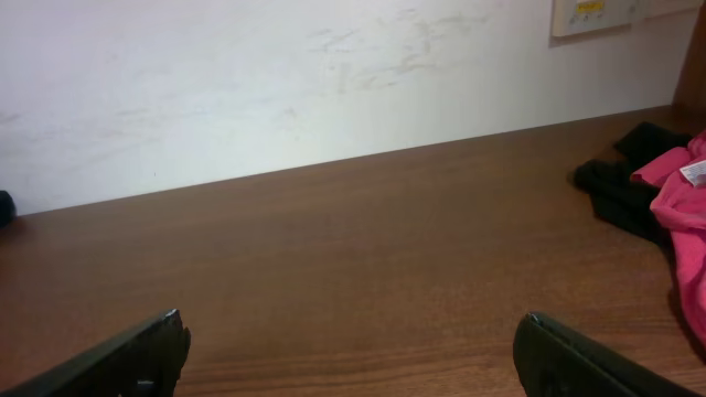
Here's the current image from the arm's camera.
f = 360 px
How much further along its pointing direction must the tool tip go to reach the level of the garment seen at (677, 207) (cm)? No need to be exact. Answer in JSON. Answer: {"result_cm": 23}
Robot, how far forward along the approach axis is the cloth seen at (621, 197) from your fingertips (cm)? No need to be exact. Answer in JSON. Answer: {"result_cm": 27}
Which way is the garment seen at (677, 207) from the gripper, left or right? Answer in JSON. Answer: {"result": "right"}
